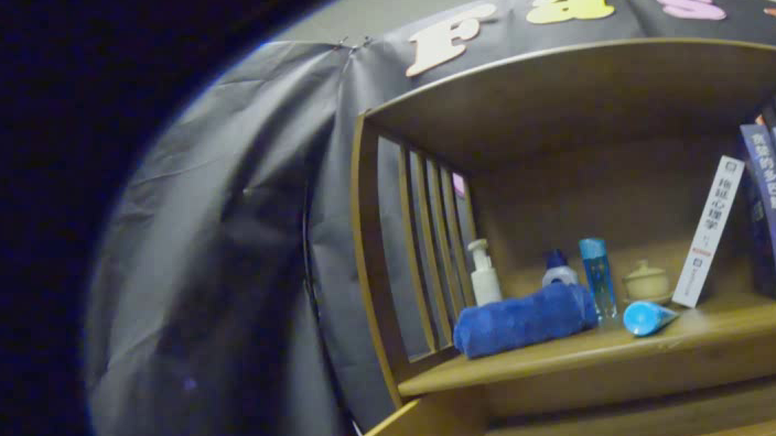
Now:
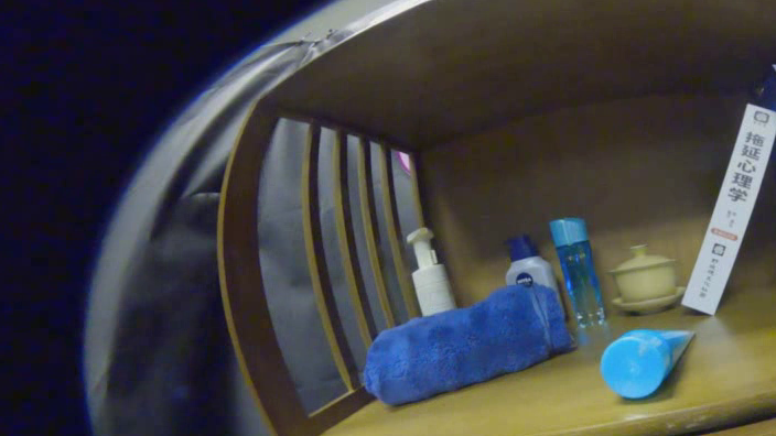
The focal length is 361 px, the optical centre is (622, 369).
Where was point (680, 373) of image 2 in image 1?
[666, 329]
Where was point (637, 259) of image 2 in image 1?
[641, 269]
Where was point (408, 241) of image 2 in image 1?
[469, 248]
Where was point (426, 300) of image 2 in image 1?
[481, 294]
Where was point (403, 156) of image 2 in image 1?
[460, 180]
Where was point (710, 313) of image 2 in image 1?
[691, 306]
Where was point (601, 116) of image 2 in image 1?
[616, 157]
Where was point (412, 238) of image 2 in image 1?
[473, 246]
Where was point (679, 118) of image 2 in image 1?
[676, 160]
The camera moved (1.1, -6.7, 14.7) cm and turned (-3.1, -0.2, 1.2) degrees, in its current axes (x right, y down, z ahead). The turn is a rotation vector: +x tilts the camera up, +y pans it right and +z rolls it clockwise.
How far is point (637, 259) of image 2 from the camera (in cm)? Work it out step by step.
Match in image 1: (641, 269)
Lens distortion: too large to triangulate
Estimated depth ≈ 39.2 cm
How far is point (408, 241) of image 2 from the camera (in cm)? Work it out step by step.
Match in image 1: (469, 248)
Lens distortion: too large to triangulate
Estimated depth ≈ 37.0 cm
